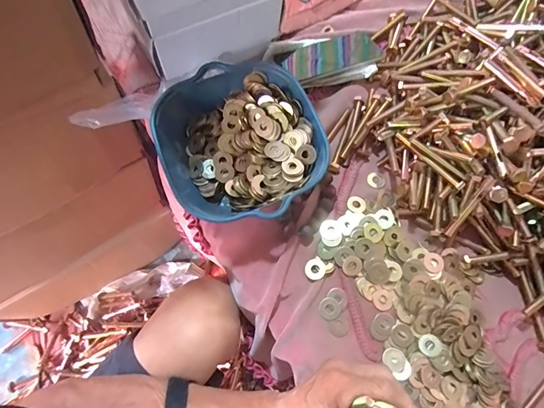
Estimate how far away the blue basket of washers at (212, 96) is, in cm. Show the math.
Endpoints: (153, 141), (328, 142)
Actual size ≈ 21.7 cm
Apparent size = √((328 − 153)² + (142 − 141)²) = 175 px
Focal length ≈ 350 px
Distance = focal length × actual size / apparent size = 350 × 21.7 / 175 = 43.4 cm
